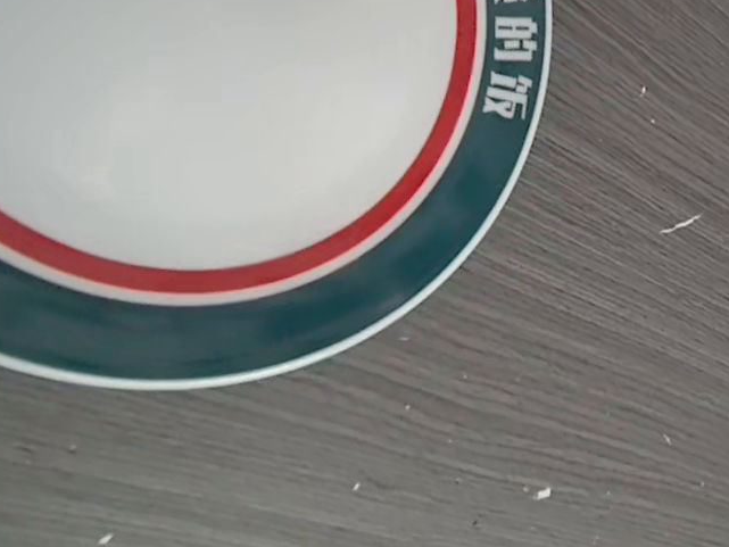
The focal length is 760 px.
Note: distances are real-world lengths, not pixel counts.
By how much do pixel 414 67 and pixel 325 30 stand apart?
1.06 inches

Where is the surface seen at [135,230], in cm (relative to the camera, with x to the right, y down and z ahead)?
(-5.3, -1.1, 21.8)

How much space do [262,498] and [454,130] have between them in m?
0.120

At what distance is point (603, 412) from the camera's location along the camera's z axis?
0.295 meters

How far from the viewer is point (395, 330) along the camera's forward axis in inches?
10.42

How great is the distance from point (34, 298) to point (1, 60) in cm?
5.2

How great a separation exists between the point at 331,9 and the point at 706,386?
214mm

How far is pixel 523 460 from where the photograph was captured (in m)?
0.285

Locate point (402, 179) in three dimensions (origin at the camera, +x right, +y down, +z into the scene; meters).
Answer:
(0.013, -0.027, 0.235)

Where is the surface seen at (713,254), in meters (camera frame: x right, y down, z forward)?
(0.152, -0.007, 0.308)

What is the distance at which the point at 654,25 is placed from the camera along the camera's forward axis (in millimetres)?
288

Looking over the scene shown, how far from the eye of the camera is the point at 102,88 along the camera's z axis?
21.3cm

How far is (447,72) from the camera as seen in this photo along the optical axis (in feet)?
0.774

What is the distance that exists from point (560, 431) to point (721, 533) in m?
0.104

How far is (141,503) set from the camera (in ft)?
0.812

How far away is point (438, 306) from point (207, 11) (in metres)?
0.112

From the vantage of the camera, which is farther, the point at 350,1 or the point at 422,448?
the point at 422,448

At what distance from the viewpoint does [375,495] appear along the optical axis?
269 millimetres

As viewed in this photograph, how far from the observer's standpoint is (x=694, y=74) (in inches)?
11.71

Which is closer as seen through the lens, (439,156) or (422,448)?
(439,156)
